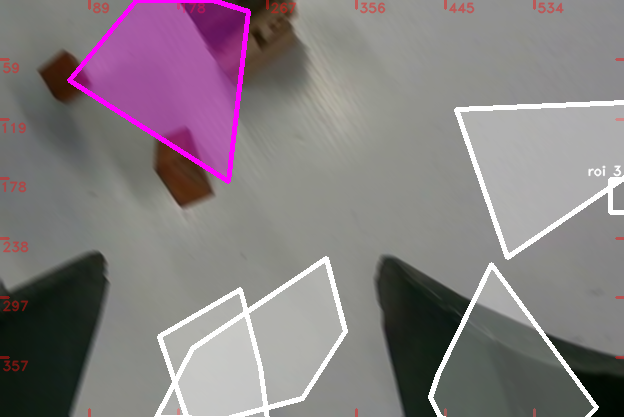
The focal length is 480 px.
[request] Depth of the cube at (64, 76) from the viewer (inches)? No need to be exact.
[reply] 15 in
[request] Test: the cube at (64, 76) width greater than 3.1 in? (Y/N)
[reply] N
